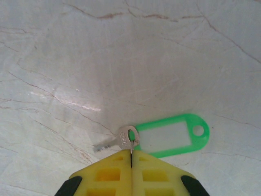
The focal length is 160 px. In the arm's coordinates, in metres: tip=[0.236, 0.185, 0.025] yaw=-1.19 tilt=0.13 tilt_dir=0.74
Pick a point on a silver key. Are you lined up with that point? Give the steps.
Silver key: at (122, 139)
Where the gripper would land: (131, 144)
Error right in the picture ≈ -0.006 m
Error up in the picture ≈ 0.004 m
Picture right, in the arm's axes = (cos(yaw), sin(yaw)) = (cos(-1.19), sin(-1.19)) = (0.372, -0.928)
Picture up, in the arm's axes = (-sin(yaw), cos(yaw)) = (0.928, 0.372)
Move = error right · picture right + error up · picture up = -0.006 · (0.372, -0.928) + 0.004 · (0.928, 0.372) = (0.001, 0.007) m
Goal = tip + move = (0.236, 0.185) + (0.001, 0.007) = (0.237, 0.192) m
Length of the move = √(0.001² + 0.007²) = 0.007 m
Lined up (within 0.02 m)? 0.007 < 0.02, so yes
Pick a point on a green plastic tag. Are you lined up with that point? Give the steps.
Green plastic tag: at (173, 136)
Where the gripper would land: (131, 144)
Error right in the picture ≈ 0.027 m
Error up in the picture ≈ 0.006 m
Picture right, in the arm's axes = (cos(yaw), sin(yaw)) = (cos(-1.19), sin(-1.19)) = (0.372, -0.928)
Picture up, in the arm's axes = (-sin(yaw), cos(yaw)) = (0.928, 0.372)
Move = error right · picture right + error up · picture up = 0.027 · (0.372, -0.928) + 0.006 · (0.928, 0.372) = (0.016, -0.023) m
Goal = tip + move = (0.236, 0.185) + (0.016, -0.023) = (0.252, 0.162) m
Length of the move = √(0.016² + (-0.023)²) = 0.028 m
Lined up (within 0.02 m)? 0.028 ≥ 0.02, so no
